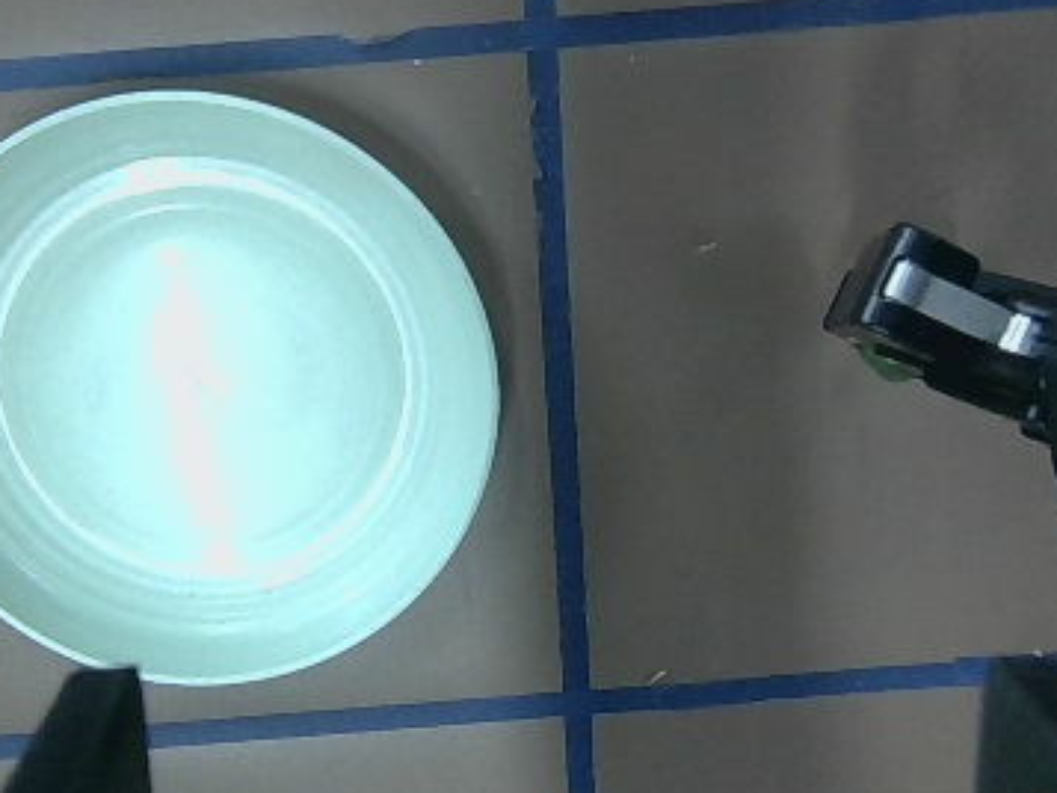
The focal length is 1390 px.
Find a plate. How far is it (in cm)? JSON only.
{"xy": [190, 359], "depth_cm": 45.9}
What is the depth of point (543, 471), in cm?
47.8
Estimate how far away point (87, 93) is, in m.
0.443
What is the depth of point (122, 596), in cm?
47.2
